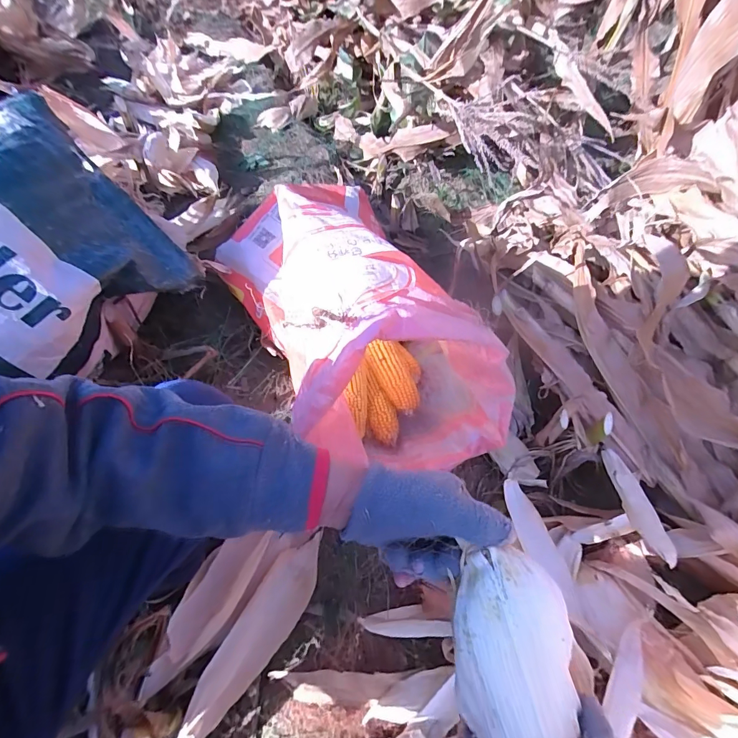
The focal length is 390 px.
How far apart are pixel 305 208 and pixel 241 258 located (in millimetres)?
224

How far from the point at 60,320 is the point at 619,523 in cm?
91.1

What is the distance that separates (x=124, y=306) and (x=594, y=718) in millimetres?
901

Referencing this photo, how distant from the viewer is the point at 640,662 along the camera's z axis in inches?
18.15

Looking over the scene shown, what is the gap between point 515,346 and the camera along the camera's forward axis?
33.23 inches

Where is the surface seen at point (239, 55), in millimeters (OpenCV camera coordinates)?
(-647, -1568, 1941)

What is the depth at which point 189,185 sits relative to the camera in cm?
128.7

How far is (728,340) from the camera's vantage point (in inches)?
28.37

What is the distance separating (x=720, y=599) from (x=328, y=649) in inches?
21.70

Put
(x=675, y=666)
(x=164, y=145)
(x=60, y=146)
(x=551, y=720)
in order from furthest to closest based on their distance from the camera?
(x=164, y=145) > (x=60, y=146) > (x=675, y=666) > (x=551, y=720)

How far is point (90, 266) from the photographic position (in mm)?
651

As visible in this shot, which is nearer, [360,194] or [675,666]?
[675,666]

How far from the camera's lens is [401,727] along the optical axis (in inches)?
20.50

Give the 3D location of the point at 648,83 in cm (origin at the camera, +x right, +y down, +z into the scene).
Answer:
(82.3, -84.1, 114.2)

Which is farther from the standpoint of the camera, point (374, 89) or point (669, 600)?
point (374, 89)

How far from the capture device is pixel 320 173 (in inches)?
52.21

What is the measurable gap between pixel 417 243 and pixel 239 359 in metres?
0.64

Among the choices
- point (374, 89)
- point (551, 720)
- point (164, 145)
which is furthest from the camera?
point (374, 89)

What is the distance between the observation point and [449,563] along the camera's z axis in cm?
27.0

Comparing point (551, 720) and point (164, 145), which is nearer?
point (551, 720)

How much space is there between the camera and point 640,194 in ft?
2.66

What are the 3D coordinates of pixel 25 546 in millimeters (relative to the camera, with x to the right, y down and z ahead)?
(-211, 109, 238)

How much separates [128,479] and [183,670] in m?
0.48
